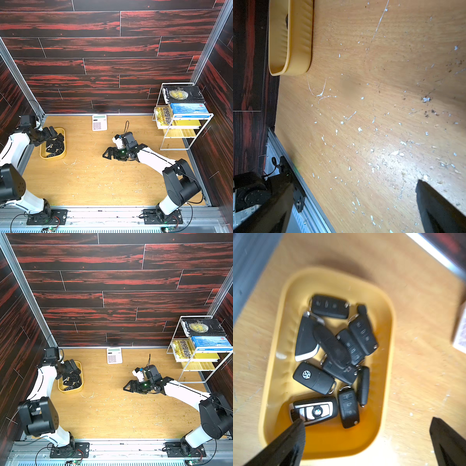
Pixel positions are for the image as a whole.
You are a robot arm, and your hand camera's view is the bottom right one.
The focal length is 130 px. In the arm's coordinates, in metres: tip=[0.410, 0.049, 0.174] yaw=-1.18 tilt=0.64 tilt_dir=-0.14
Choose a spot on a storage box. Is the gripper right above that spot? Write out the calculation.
Storage box: pixel (328, 440)
Where the gripper would land: (336, 385)
Error right in the image ≈ -0.013 m
Error up in the image ≈ -0.080 m
Image right, in the arm's axes = (cos(yaw), sin(yaw)) = (cos(-1.18), sin(-1.18)) = (0.381, -0.925)
Image up, in the arm's axes = (-sin(yaw), cos(yaw)) = (0.925, 0.381)
Move = error right * image right + error up * image up = -0.013 * (0.381, -0.925) + (-0.080) * (0.925, 0.381) = (-0.079, -0.018) m
New position = tip + move = (0.410, 0.049) + (-0.079, -0.018) = (0.331, 0.031) m
Distance to move = sqrt((-0.079)^2 + (-0.018)^2) = 0.081 m
Lined up (within 0.02 m)? 0.081 >= 0.02, so no
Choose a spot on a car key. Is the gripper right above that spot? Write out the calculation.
Car key: pixel (314, 411)
Where the gripper would land: (336, 385)
Error right in the image ≈ -0.037 m
Error up in the image ≈ -0.037 m
Image right, in the arm's axes = (cos(yaw), sin(yaw)) = (cos(-1.18), sin(-1.18)) = (0.381, -0.925)
Image up, in the arm's axes = (-sin(yaw), cos(yaw)) = (0.925, 0.381)
Move = error right * image right + error up * image up = -0.037 * (0.381, -0.925) + (-0.037) * (0.925, 0.381) = (-0.048, 0.020) m
New position = tip + move = (0.410, 0.049) + (-0.048, 0.020) = (0.362, 0.069) m
Distance to move = sqrt((-0.048)^2 + 0.020^2) = 0.052 m
Lined up (within 0.02 m)? 0.052 >= 0.02, so no
